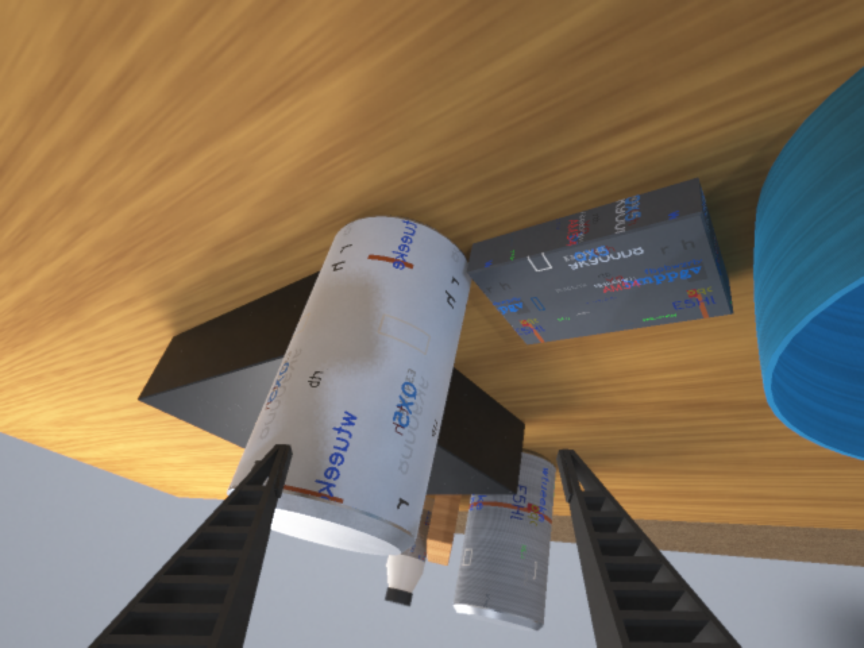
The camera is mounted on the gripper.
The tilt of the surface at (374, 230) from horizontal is 90 deg.
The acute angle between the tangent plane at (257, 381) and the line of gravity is 90 deg.
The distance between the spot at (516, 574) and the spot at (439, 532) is 11 centimetres.
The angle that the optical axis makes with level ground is 32 deg.
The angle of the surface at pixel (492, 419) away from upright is 0 deg.
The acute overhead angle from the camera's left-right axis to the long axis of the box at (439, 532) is 90 deg.
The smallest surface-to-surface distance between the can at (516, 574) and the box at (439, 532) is 4 centimetres.
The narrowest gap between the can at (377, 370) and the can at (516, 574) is 19 centimetres.
